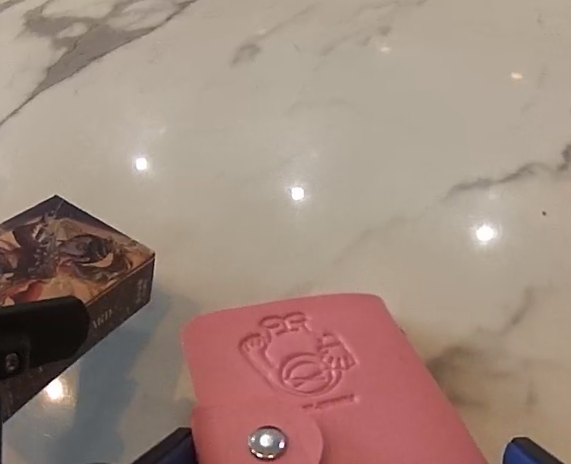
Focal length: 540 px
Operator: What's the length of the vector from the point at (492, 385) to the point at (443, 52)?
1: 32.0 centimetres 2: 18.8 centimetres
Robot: 2
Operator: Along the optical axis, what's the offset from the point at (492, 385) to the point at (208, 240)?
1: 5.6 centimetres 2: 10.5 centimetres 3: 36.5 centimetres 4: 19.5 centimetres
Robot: 1
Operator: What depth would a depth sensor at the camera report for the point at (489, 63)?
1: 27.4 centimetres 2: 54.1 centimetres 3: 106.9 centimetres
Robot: 1
